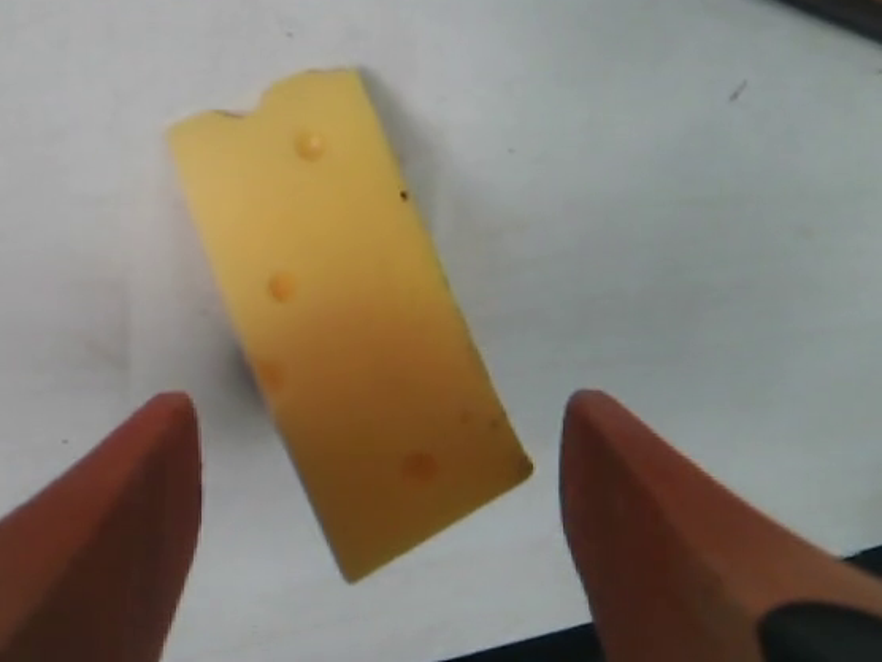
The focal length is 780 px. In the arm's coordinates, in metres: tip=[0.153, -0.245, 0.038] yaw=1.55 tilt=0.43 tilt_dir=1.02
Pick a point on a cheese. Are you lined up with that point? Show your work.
Cheese: pixel (400, 440)
Where the gripper would land: (383, 454)
Gap right in the image ≈ 0.000 m
Gap up in the image ≈ 0.010 m
Image right, in the arm's axes = (cos(yaw), sin(yaw)) = (cos(1.55), sin(1.55)) = (0.021, 1.000)
Image up, in the arm's axes = (-sin(yaw), cos(yaw)) = (-1.000, 0.021)
Move = gap right · image right + gap up · image up = 0.000 · (0.021, 1.000) + 0.010 · (-1.000, 0.021) = (-0.010, 0.000) m
Goal = tip + move = (0.153, -0.245) + (-0.010, 0.000) = (0.143, -0.245) m
Distance to move = √((-0.010)² + 0.000²) = 0.010 m
Lined up (within 0.02 m)? 0.010 < 0.02, so yes
